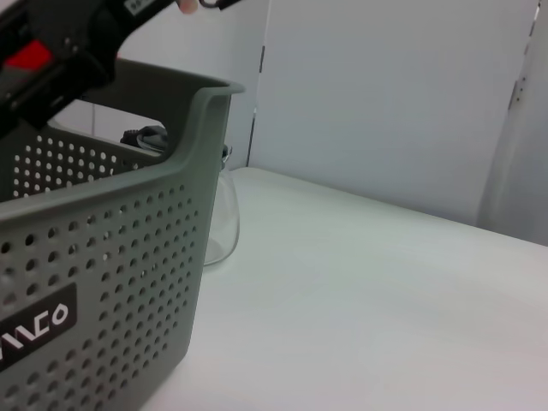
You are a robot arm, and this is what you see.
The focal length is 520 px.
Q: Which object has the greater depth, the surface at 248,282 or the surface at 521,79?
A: The surface at 521,79.
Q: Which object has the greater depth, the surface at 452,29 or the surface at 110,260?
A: The surface at 452,29.
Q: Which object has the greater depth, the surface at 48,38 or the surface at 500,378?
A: The surface at 500,378.
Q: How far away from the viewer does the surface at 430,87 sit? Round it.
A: 82 cm.
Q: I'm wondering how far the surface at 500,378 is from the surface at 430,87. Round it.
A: 52 cm.
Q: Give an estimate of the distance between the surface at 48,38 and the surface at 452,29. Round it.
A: 67 cm.
